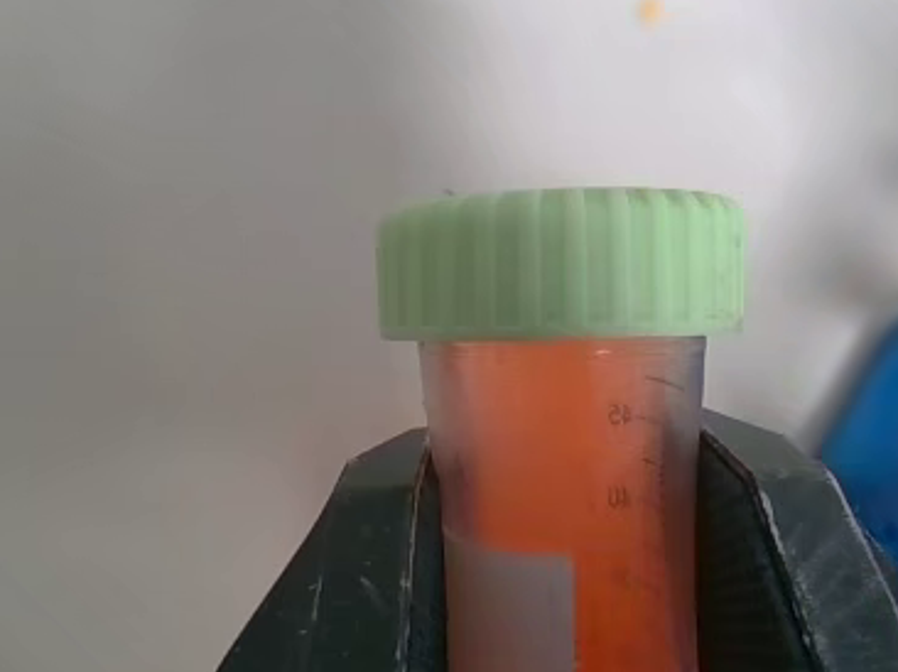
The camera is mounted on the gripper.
The green cap is how far from the camera?
(A) 0.12 m
(B) 0.08 m
(C) 0.19 m
Answer: B
How wide must the gripper open to fit around the green cap? Round it.
Answer: 0.01 m
How long is it, the green cap?
(A) 0.02 m
(B) 0.03 m
(C) 0.07 m
(D) 0.05 m
Answer: B
